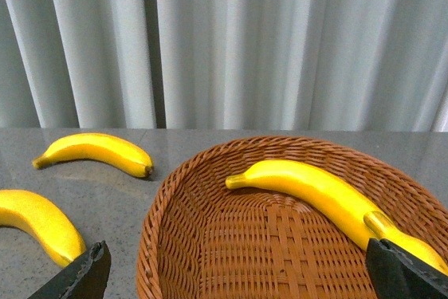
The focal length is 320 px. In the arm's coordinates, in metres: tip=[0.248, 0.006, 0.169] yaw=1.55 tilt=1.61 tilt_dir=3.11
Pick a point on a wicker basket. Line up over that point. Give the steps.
Wicker basket: at (249, 278)
Spot straight below the gripper: below the picture
Error right in the picture ≈ 0.027 m
Error up in the picture ≈ 0.125 m
Picture right, in the arm's axes = (cos(yaw), sin(yaw)) = (cos(1.55), sin(1.55)) = (0.021, 1.000)
Picture up, in the arm's axes = (-sin(yaw), cos(yaw)) = (-1.000, 0.021)
Move = error right * picture right + error up * picture up = 0.027 * (0.021, 1.000) + 0.125 * (-1.000, 0.021) = (-0.124, 0.030) m
Target = tip + move = (0.248, 0.006) + (-0.124, 0.030) = (0.124, 0.036) m
Distance to move = sqrt((-0.124)^2 + 0.030^2) = 0.128 m
Lined up to begin with (within 0.02 m)? 0.128 >= 0.02, so no
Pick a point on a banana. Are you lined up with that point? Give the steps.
Banana: at (22, 209)
Spot straight below the gripper: below the picture
Error right in the picture ≈ -0.198 m
Error up in the picture ≈ 0.196 m
Picture right, in the arm's axes = (cos(yaw), sin(yaw)) = (cos(1.55), sin(1.55)) = (0.021, 1.000)
Picture up, in the arm's axes = (-sin(yaw), cos(yaw)) = (-1.000, 0.021)
Move = error right * picture right + error up * picture up = -0.198 * (0.021, 1.000) + 0.196 * (-1.000, 0.021) = (-0.200, -0.194) m
Target = tip + move = (0.248, 0.006) + (-0.200, -0.194) = (0.048, -0.188) m
Distance to move = sqrt((-0.200)^2 + (-0.194)^2) = 0.279 m
Lined up (within 0.02 m)? 0.279 >= 0.02, so no
